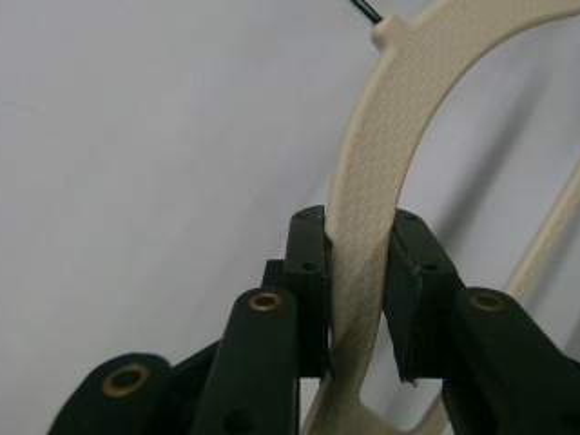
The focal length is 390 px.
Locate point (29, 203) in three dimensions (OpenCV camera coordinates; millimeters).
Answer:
(-141, -7, 221)

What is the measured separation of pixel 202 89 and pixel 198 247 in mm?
92

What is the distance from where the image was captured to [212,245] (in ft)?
0.595

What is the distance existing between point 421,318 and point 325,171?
11.4 centimetres

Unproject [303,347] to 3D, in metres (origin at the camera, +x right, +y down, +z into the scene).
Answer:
(0.003, 0.026, 0.079)

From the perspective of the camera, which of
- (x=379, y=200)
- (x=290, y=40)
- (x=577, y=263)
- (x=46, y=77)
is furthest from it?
(x=46, y=77)

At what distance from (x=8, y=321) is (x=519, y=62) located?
0.269 meters

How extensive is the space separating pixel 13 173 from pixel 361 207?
8.99 inches

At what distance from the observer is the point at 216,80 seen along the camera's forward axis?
21.9cm

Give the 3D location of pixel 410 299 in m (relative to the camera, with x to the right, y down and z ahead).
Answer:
(0.023, 0.016, 0.074)

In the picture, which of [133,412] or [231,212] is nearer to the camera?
[133,412]

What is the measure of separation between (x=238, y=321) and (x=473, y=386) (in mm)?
40

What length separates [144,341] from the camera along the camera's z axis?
0.173 m

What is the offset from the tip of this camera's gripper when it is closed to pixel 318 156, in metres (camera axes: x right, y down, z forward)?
(-0.003, -0.036, 0.071)

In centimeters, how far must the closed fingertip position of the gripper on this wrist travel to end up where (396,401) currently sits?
6.7

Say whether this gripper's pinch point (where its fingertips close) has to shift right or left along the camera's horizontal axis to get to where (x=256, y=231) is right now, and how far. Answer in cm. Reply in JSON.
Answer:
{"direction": "left", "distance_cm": 3.1}

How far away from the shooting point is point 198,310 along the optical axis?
171 millimetres

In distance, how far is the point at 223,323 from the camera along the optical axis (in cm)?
16.6

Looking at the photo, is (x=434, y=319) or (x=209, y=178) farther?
(x=209, y=178)

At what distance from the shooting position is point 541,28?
175 millimetres

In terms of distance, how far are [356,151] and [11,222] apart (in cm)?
21.4

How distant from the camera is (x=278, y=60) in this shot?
0.699 feet

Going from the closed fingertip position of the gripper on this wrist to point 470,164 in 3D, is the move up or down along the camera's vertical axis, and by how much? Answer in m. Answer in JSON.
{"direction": "up", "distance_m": 0.030}

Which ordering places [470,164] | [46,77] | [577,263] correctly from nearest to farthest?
1. [577,263]
2. [470,164]
3. [46,77]

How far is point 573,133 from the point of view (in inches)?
6.08

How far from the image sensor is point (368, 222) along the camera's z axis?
87mm

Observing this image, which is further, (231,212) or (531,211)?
(231,212)
